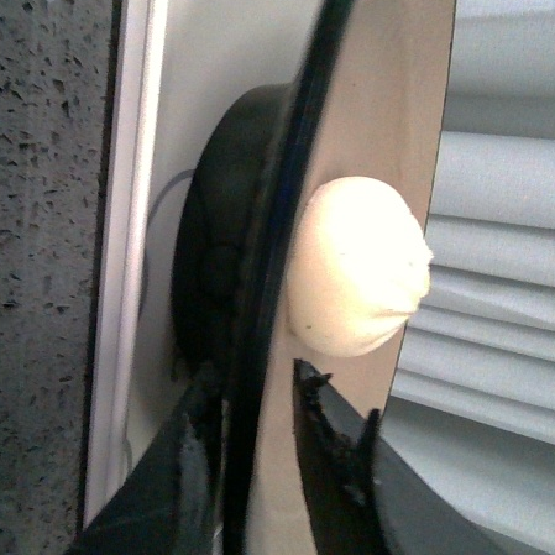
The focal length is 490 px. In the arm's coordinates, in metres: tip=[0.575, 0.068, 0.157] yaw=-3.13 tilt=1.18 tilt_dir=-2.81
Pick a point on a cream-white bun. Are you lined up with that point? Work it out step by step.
Cream-white bun: pixel (361, 255)
Where the gripper would land, going straight down: (124, 349)
Error right in the picture ~ 0.052 m
Error up in the picture ~ 0.016 m
Picture right, in the arm's axes = (cos(yaw), sin(yaw)) = (cos(-3.13), sin(-3.13)) = (-1.000, -0.012)
Picture up, in the arm's axes = (-sin(yaw), cos(yaw)) = (0.012, -1.000)
Move = error right * picture right + error up * picture up = 0.052 * (-1.000, -0.012) + 0.016 * (0.012, -1.000) = (-0.052, -0.017) m
Goal = tip + move = (0.575, 0.068) + (-0.052, -0.017) = (0.523, 0.051) m
Length of the move = sqrt((-0.052)**2 + (-0.017)**2) = 0.055 m
Lined up (within 0.02 m)? 0.055 >= 0.02, so no
